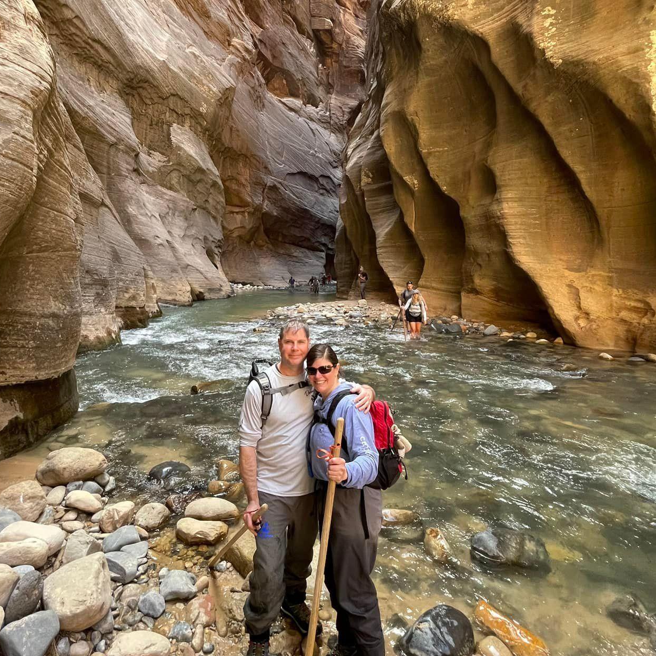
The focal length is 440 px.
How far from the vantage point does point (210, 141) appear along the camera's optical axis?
21.7 meters

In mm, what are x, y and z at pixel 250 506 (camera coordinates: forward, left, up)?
(2398, 403, -875)

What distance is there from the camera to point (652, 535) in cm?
365

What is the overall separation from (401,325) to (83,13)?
14308 mm

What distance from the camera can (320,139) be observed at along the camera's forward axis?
3296cm

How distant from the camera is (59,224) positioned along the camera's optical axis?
464 cm

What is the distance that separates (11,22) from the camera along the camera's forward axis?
3872 millimetres

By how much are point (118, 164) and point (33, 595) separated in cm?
1531

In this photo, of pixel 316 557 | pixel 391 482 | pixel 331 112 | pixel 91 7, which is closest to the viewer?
pixel 391 482

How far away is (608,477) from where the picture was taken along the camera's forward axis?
4.40 meters

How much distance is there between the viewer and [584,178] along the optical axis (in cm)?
894

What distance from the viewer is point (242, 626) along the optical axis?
2.68 meters

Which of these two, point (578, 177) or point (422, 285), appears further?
point (422, 285)

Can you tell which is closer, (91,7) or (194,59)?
(91,7)

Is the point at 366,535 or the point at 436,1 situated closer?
the point at 366,535

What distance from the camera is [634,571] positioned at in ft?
10.8

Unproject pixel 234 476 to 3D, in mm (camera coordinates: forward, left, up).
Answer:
(4199, 855, -1284)

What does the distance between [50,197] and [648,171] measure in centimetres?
993

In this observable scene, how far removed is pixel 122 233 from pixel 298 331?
12035 millimetres

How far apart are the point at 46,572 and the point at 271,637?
1.37 meters

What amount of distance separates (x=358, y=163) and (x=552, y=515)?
16.3 metres

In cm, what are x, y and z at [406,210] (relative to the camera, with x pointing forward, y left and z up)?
(1465, -262, 407)

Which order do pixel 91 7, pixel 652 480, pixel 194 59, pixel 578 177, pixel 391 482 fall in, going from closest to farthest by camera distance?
pixel 391 482 → pixel 652 480 → pixel 578 177 → pixel 91 7 → pixel 194 59
